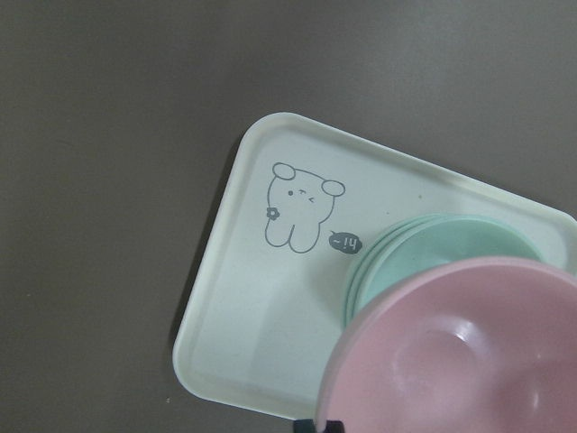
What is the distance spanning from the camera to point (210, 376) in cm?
31.7

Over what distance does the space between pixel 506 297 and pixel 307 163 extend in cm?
16.9

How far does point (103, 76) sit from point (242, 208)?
0.134 metres

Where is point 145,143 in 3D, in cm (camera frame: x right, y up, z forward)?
(-10.3, 5.4, 30.1)

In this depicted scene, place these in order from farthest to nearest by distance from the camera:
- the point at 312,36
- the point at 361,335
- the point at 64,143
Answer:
the point at 312,36 → the point at 64,143 → the point at 361,335

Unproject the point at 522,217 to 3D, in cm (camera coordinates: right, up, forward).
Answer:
(19.8, 0.1, 35.5)

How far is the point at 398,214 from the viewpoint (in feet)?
1.099

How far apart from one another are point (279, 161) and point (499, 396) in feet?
0.671

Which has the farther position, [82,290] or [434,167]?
[434,167]

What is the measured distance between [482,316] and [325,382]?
9.0cm

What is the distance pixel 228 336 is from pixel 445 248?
174 millimetres

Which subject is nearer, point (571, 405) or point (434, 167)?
point (571, 405)

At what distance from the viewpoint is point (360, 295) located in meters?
0.286

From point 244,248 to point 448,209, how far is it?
0.168 m

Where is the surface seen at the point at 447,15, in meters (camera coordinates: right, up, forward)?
(0.127, 0.162, 0.334)

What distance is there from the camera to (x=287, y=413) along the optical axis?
0.324 metres

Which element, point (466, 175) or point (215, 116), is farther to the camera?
point (466, 175)

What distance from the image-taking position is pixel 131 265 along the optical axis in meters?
0.304

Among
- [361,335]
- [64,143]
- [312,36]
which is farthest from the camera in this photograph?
[312,36]

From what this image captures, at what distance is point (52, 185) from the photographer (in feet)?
0.958

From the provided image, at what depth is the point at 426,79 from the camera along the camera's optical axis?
334 millimetres

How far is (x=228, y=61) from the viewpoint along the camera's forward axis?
1.009 ft

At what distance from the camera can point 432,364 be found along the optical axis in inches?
8.66
